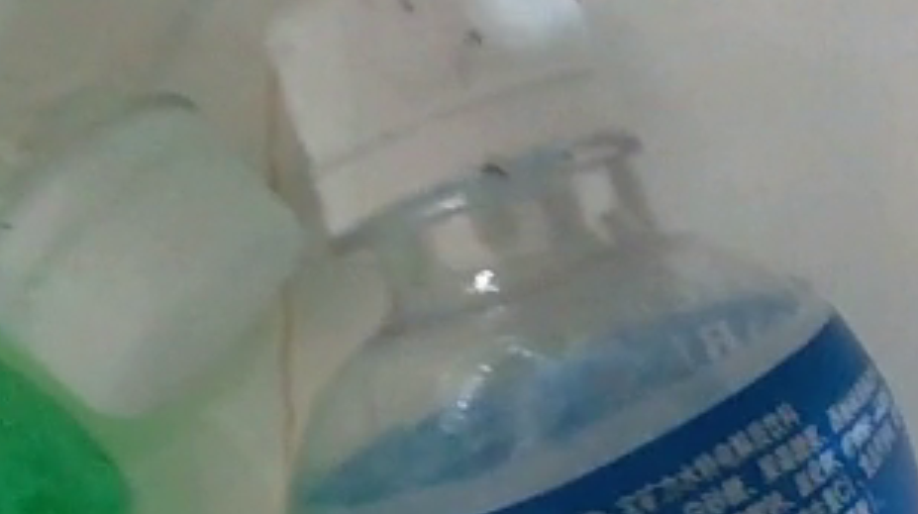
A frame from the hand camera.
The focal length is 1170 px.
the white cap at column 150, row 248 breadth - 28mm.
